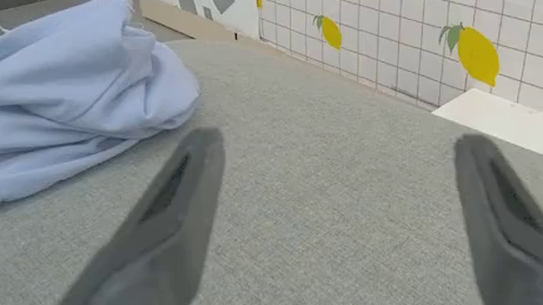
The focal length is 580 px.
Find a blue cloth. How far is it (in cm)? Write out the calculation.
Position in the image: (67, 86)
Edge pixels: (28, 24), (83, 170)
Size in the image = √((83 - 28)² + (170 - 24)²) = 156 px
Actual size ≈ 9.9 cm
Distance = focal length × actual size / size in the image = 580 × 9.9 / 156 = 36.8 cm
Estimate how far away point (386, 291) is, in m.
0.284
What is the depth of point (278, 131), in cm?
42.9
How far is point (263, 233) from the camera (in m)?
0.323
